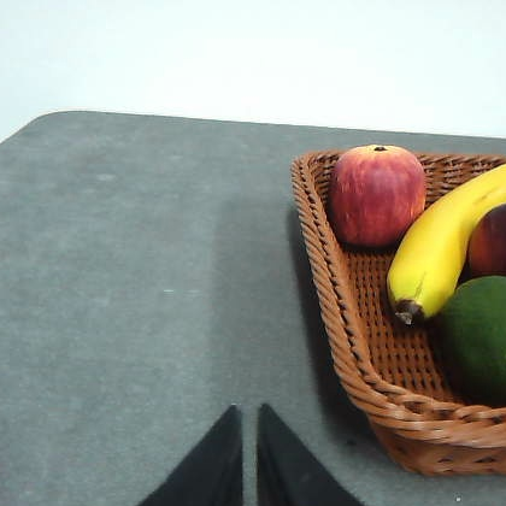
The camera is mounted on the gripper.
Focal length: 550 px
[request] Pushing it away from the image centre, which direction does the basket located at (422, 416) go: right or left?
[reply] right
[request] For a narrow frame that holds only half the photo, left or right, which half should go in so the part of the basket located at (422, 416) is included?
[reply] right
